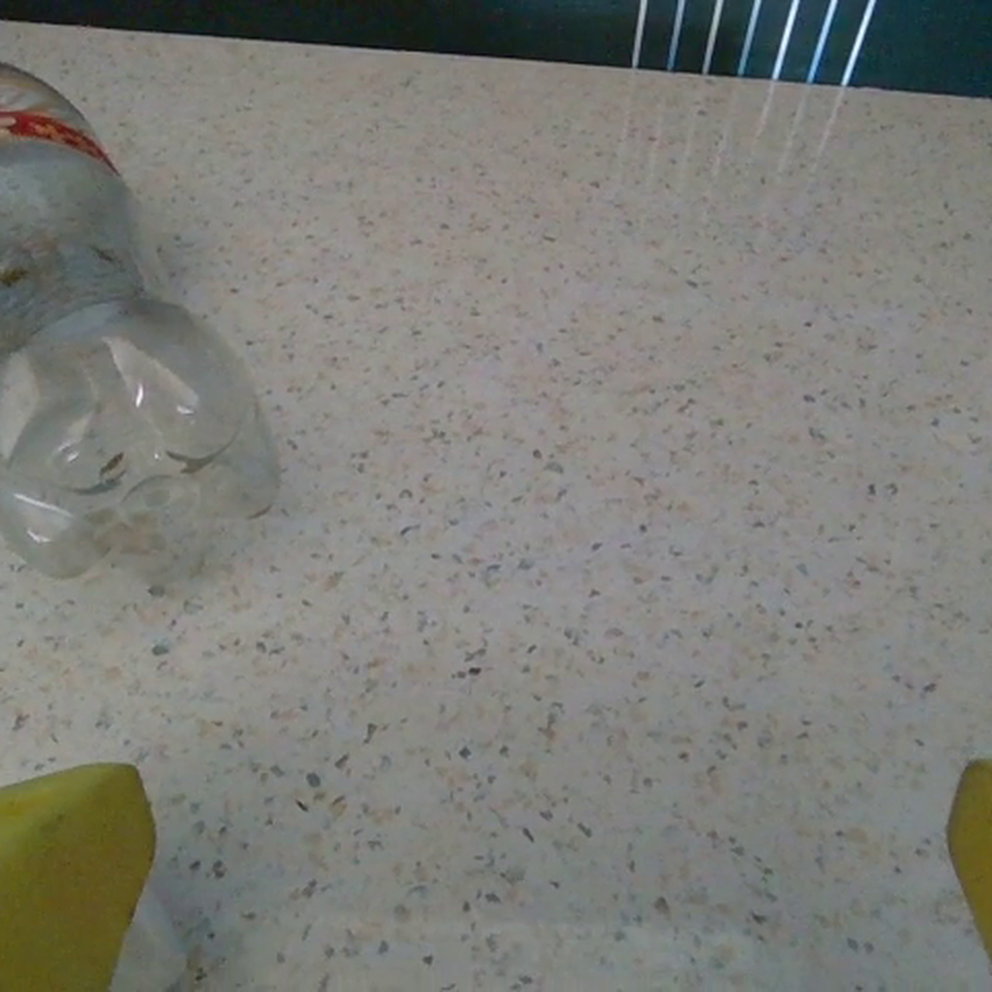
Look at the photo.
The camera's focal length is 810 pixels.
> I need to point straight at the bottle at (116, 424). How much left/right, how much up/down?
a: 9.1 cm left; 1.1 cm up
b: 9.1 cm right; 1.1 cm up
a
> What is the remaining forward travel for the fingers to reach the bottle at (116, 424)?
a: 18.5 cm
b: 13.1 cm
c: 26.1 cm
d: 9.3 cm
d
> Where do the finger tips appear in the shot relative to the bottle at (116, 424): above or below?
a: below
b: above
a
